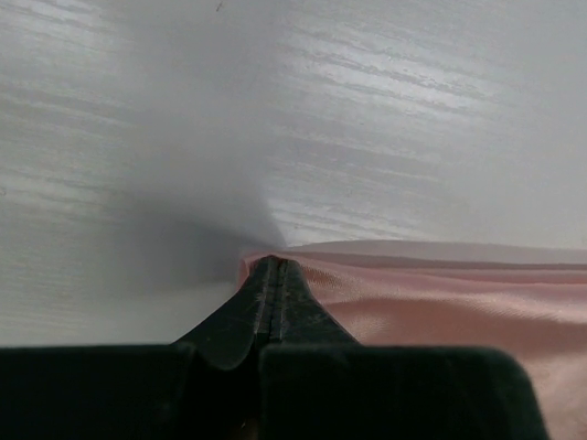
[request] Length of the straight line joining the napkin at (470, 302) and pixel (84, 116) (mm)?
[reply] 154 millimeters
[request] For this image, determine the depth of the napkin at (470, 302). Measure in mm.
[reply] 175 millimeters
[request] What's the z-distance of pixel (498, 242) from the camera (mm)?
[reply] 169 millimeters
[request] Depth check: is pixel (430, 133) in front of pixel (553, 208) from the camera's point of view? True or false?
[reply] True
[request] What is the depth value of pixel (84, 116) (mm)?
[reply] 117 millimeters
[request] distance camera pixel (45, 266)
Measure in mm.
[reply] 131 millimeters
